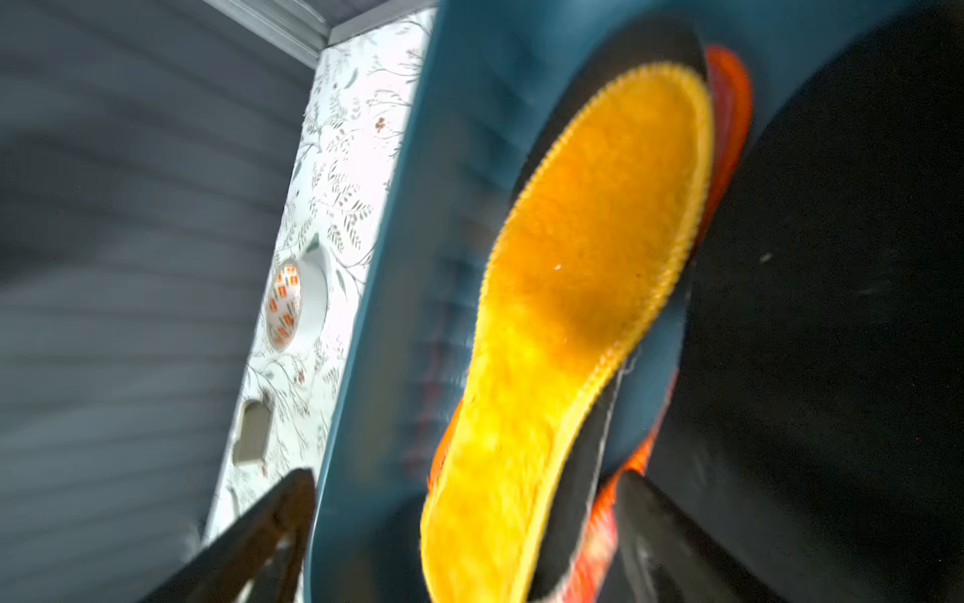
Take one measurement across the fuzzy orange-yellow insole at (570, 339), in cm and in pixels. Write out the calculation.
True span ≈ 6.6 cm
Edges: (480, 296), (620, 363)
Apparent span = √((620 - 480)² + (363 - 296)²) = 155 px
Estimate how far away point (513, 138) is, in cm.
18.3
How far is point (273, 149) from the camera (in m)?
0.484
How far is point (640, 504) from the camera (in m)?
0.083
